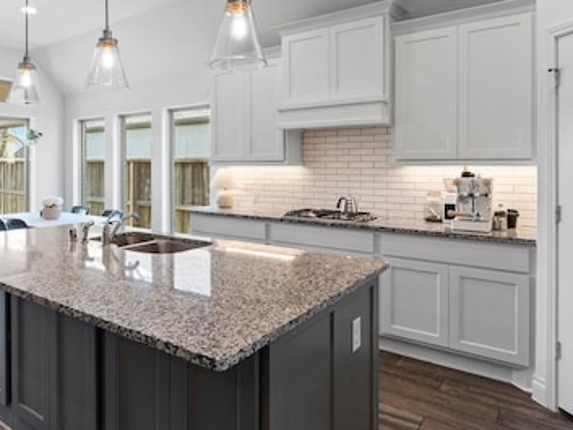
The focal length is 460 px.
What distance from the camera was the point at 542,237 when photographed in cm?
295

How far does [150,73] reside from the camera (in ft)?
17.9

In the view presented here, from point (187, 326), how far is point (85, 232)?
152 cm

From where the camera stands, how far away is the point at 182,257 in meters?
2.25

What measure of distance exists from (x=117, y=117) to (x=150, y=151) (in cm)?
79

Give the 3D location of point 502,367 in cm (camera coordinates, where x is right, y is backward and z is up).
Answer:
(132, -331, -94)

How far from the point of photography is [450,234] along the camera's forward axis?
3225 millimetres

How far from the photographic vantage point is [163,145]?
562cm

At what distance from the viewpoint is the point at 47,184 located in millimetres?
6398

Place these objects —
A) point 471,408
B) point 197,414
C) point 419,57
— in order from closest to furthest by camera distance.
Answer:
point 197,414, point 471,408, point 419,57

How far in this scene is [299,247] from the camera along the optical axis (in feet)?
12.5

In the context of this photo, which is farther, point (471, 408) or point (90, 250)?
point (471, 408)

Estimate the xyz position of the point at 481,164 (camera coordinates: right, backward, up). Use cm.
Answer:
(134, -350, 38)

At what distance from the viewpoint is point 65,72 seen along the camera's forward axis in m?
5.98

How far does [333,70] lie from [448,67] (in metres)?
0.84

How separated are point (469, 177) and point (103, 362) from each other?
2.67 m

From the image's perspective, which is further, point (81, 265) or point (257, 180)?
point (257, 180)

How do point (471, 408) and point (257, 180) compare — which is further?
point (257, 180)

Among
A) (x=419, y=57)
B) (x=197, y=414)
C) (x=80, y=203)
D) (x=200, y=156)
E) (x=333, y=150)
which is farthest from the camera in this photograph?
(x=80, y=203)

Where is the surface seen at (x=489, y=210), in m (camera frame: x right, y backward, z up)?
(1.29, -3.29, 0.06)

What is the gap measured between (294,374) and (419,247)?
1982 mm

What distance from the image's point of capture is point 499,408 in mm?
2976

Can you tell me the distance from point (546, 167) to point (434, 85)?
100 centimetres
